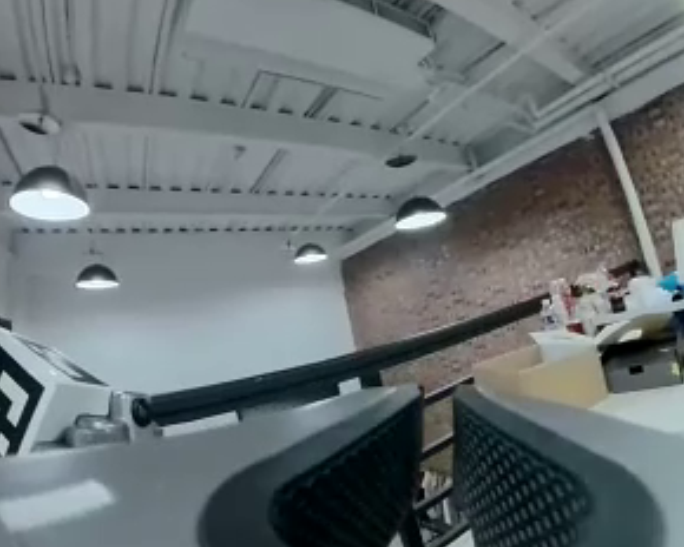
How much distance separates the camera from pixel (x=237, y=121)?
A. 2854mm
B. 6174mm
A
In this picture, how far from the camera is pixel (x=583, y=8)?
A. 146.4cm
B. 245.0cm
A
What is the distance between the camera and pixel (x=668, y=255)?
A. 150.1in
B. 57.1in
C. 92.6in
C
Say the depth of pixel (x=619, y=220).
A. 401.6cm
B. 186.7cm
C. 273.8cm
C
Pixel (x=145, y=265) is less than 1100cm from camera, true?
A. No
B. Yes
B
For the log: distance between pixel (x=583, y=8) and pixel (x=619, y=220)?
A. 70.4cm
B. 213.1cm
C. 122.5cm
B
